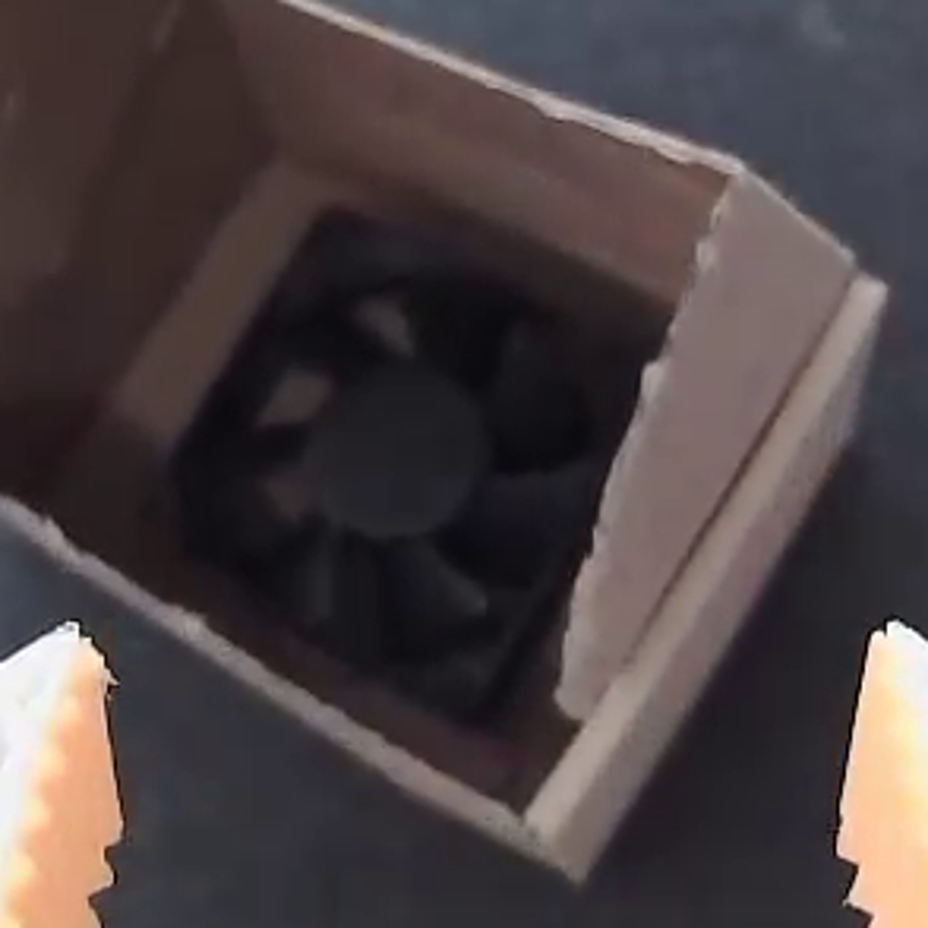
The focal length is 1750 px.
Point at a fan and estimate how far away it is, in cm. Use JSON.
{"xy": [396, 452], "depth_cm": 39.3}
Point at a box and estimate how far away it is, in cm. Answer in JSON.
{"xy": [89, 130], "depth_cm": 37.3}
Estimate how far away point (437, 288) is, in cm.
40.6
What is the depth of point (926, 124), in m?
0.44
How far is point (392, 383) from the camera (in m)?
0.40
